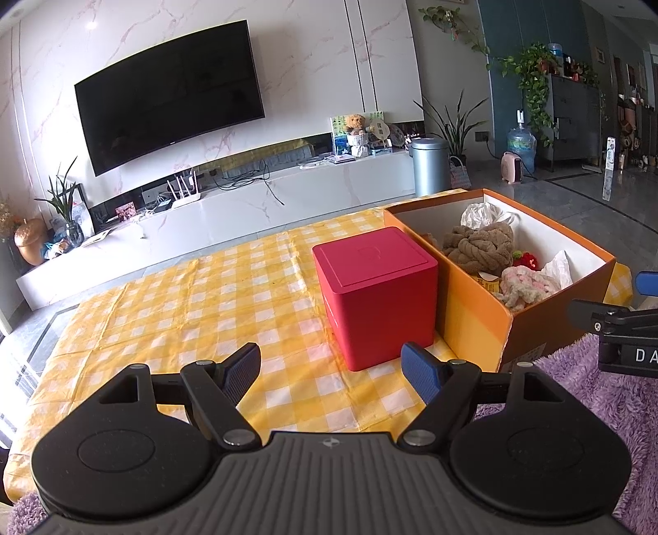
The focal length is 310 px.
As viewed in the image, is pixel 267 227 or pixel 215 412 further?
pixel 267 227

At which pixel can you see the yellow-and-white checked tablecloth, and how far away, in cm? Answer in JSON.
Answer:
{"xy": [185, 313], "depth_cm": 51.7}

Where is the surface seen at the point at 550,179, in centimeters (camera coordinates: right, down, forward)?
(191.8, -82.4, 207.9)

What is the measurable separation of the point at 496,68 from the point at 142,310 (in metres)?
2.984

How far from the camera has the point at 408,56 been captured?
180.9cm

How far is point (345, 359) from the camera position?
0.363m

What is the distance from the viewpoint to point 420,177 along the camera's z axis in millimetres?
1887

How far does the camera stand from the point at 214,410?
0.070 m

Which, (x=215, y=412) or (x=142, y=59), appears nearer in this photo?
(x=215, y=412)

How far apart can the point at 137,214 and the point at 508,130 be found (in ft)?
10.305

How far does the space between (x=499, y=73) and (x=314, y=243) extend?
263.8 centimetres

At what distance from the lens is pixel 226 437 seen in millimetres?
60

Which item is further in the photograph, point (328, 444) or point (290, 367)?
point (290, 367)

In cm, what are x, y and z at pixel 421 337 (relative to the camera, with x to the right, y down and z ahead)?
(11.0, 7.6, 35.8)

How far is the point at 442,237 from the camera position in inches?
20.59

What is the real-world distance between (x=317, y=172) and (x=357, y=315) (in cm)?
167.1

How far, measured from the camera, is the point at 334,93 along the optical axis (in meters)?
1.840

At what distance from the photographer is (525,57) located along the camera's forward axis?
1835 millimetres
